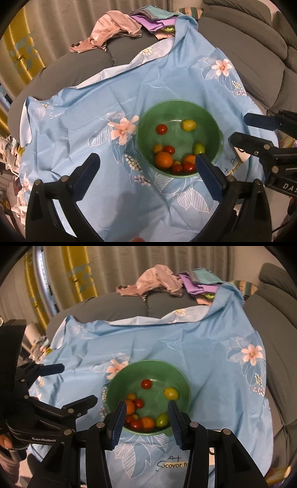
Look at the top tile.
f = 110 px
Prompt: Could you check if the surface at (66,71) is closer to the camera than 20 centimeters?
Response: No.

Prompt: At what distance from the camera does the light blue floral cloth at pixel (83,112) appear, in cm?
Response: 42.1 centimeters.

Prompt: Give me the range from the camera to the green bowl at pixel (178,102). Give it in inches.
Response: 12.1 inches.

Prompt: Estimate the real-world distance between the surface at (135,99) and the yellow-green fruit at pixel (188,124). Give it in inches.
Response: 8.6 inches.

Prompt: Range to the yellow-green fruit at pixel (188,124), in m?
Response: 0.317 meters.

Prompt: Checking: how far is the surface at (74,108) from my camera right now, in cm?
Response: 44.1 centimeters.

